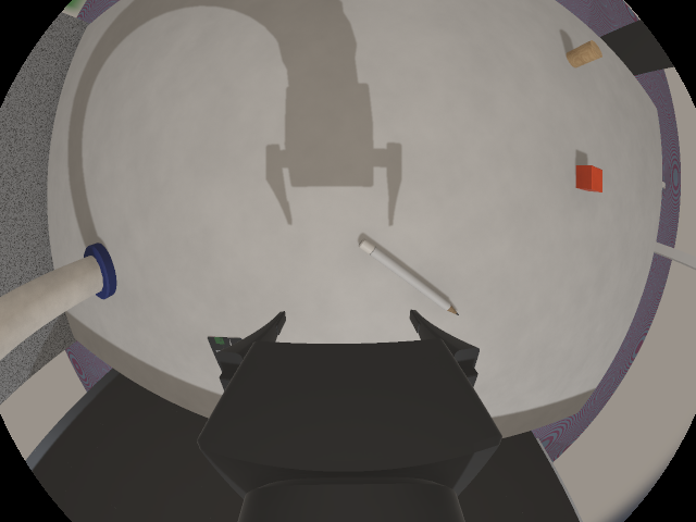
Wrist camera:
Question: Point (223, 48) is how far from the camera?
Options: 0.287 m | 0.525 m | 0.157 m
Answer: 0.157 m

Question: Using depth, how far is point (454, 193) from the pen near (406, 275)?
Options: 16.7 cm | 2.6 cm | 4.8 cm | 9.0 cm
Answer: 9.0 cm

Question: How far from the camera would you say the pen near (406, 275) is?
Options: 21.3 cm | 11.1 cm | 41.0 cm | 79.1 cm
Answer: 21.3 cm

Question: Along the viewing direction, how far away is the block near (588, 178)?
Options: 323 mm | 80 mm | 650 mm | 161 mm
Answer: 161 mm

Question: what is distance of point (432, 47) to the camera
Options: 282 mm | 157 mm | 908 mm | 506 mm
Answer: 157 mm

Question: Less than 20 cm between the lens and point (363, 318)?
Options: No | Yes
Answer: No

